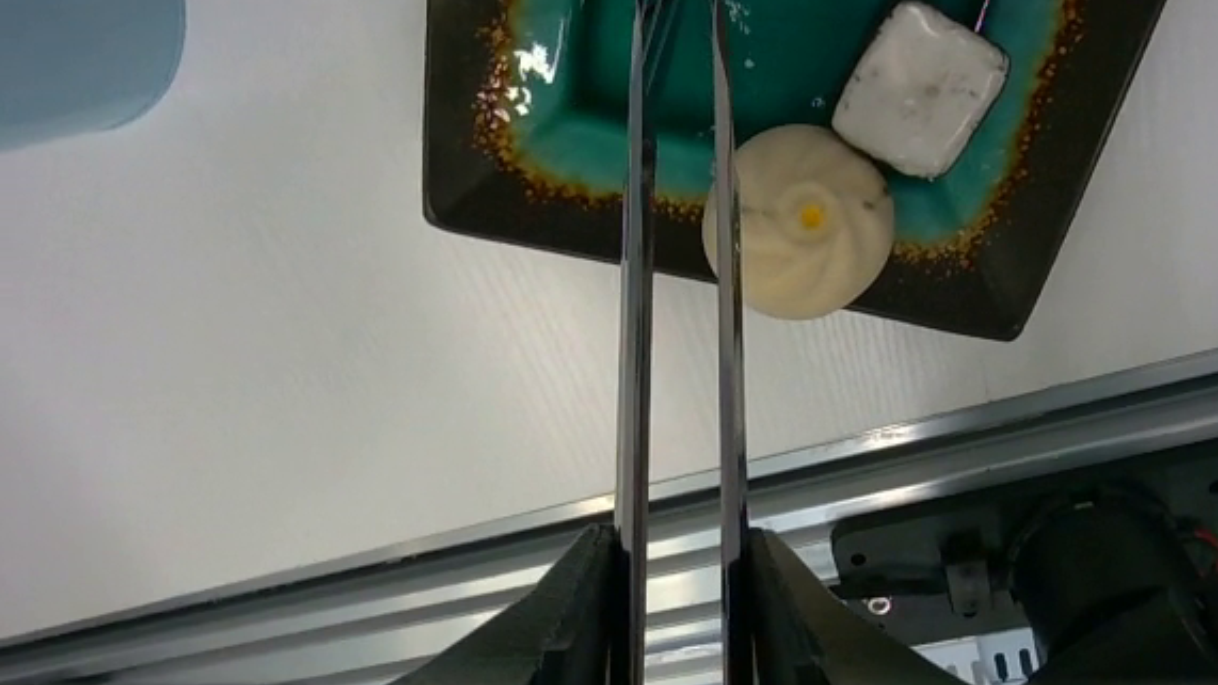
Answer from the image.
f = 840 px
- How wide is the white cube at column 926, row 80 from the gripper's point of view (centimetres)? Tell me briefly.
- Close to 3.8 cm.
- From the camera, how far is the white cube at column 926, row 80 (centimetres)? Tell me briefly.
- 23.6 cm from the camera.
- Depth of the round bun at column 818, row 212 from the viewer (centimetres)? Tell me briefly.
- Depth: 24.2 cm.
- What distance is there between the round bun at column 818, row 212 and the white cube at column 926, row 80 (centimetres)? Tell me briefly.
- About 4.8 cm.
